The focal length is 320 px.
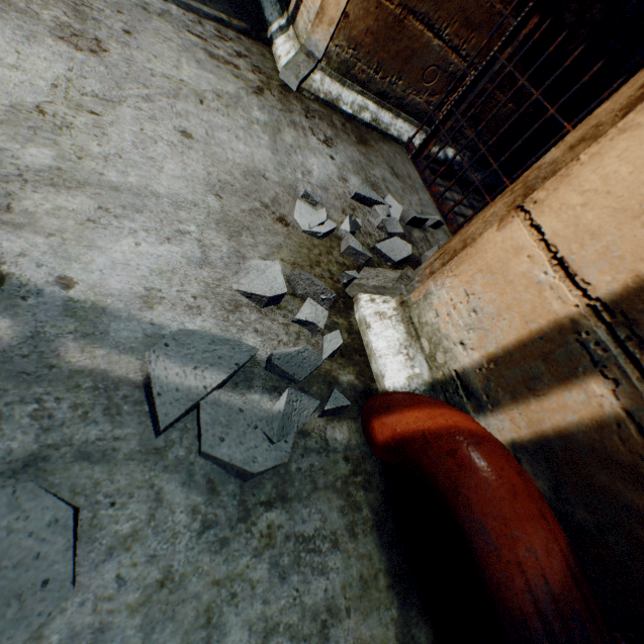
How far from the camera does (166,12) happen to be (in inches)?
68.8

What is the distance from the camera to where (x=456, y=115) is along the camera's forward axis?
7.24 ft

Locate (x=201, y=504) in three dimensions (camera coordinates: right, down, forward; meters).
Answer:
(-0.26, 0.39, 0.69)

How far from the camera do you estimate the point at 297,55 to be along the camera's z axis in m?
2.04

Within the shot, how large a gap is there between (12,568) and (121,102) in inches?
55.6

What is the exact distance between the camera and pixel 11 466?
1.88 feet

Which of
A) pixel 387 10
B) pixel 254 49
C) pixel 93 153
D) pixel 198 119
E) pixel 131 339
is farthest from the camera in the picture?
pixel 254 49

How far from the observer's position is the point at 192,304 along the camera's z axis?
0.92 meters

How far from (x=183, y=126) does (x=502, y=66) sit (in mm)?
2370

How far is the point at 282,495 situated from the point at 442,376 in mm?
580

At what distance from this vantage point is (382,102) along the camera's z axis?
2.35 meters

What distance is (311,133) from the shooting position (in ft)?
6.18

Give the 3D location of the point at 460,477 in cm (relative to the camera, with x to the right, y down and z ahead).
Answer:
(31, 35, 72)

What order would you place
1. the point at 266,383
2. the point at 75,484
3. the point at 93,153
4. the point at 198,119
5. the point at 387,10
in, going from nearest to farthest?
1. the point at 75,484
2. the point at 266,383
3. the point at 93,153
4. the point at 198,119
5. the point at 387,10

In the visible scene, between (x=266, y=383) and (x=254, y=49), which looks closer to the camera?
(x=266, y=383)

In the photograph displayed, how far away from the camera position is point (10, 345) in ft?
2.17

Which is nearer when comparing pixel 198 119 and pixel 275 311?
pixel 275 311

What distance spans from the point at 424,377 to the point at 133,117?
4.57 feet

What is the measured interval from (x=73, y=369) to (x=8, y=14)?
4.56 ft

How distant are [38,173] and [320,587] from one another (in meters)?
1.28

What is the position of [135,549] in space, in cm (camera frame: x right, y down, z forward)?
(-34, 42, 60)

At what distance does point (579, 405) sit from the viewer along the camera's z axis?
2.33 ft
